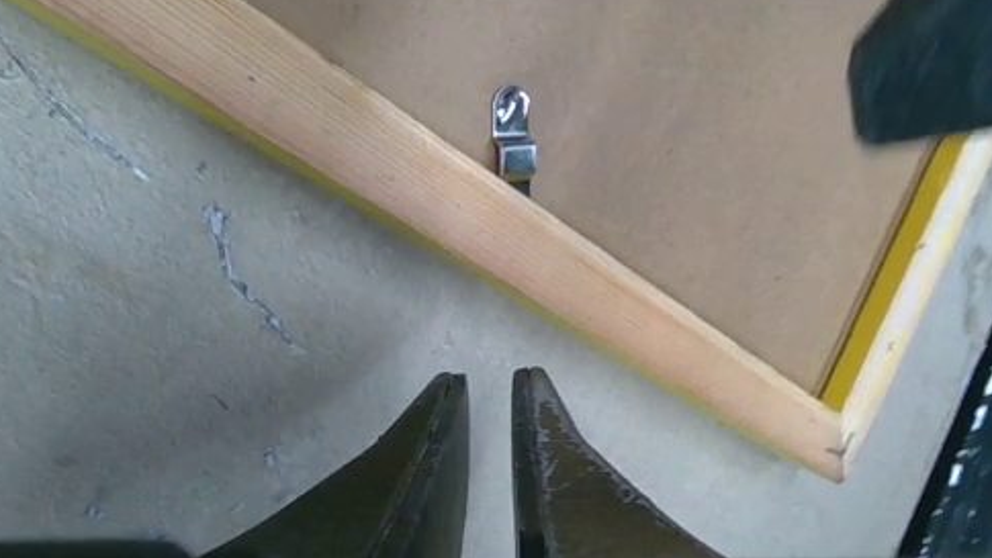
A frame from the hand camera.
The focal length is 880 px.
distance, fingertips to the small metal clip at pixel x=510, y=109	0.050 meters
